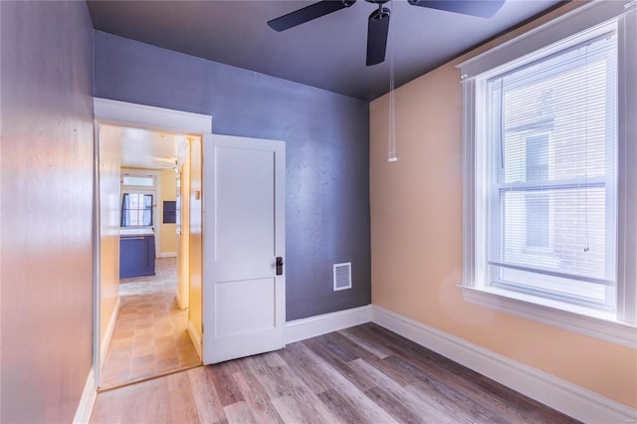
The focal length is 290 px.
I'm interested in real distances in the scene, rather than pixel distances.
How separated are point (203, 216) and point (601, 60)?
3.12 metres

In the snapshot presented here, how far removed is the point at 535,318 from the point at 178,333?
136 inches

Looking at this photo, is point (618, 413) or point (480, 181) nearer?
point (618, 413)

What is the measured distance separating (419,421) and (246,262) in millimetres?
1852

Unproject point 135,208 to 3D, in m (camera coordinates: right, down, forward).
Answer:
(-5.30, -0.10, 8.50)

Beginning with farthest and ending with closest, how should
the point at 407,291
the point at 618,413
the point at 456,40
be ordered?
the point at 407,291 > the point at 456,40 > the point at 618,413

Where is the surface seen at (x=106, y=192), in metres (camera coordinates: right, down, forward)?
(-2.18, -0.20, 3.00)

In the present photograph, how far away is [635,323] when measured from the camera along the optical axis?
1693 mm

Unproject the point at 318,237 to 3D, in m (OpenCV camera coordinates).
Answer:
(-0.01, 0.29, 3.36)

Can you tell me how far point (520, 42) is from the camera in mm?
2215

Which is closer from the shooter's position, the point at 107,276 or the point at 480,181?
the point at 480,181

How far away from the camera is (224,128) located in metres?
2.81

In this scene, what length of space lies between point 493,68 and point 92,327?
3719 millimetres

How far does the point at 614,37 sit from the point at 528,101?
1.79ft

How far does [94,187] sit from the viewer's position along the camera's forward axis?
225cm

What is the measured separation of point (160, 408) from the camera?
206cm

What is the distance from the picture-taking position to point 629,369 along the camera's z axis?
1.73 metres

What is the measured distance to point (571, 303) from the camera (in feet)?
6.65

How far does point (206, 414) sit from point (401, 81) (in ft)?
11.2

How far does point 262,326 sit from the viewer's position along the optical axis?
2873 mm

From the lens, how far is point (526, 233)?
228 centimetres

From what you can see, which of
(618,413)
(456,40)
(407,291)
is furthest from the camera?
(407,291)

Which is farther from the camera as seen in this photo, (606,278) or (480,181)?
(480,181)
